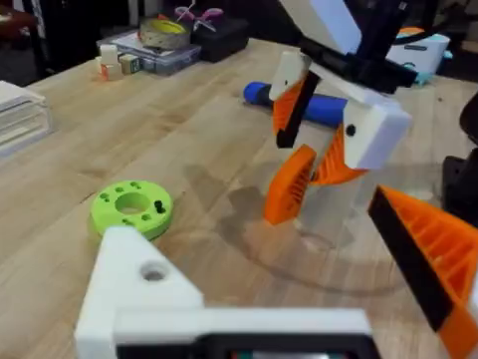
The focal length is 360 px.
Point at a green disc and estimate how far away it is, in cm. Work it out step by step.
Position in the image: (132, 202)
Edge pixels: (92, 205), (171, 212)
Span in pixels = √((171 - 92)² + (212 - 205)²) = 79 px
Actual span ≈ 8.6 cm
Depth = focal length × actual span / span in pixels = 360 × 8.6 / 79 = 39.2 cm
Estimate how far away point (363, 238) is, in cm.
40.0
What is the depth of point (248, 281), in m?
0.347
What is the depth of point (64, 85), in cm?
68.5
